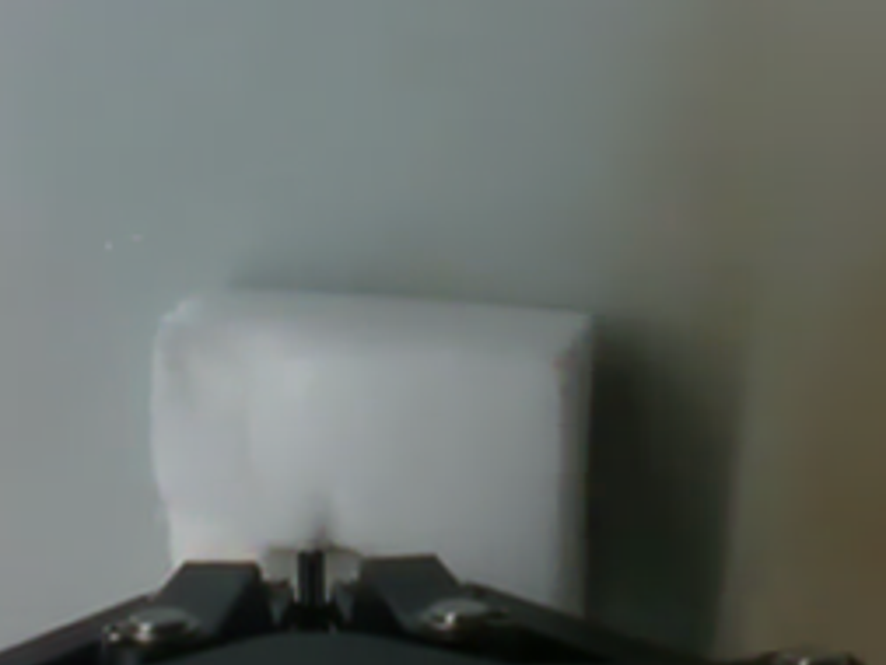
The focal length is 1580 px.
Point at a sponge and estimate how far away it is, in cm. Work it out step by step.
Pixel: (369, 418)
Endpoints: (152, 430), (582, 462)
Apparent size = √((582 - 152)² + (462 - 430)²) = 431 px
Real size ≈ 6.9 cm
Depth = focal length · real size / apparent size = 1580 · 6.9 / 431 = 25.3 cm
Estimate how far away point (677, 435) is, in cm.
26.3
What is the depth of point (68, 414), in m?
0.283
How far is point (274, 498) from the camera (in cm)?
24.1
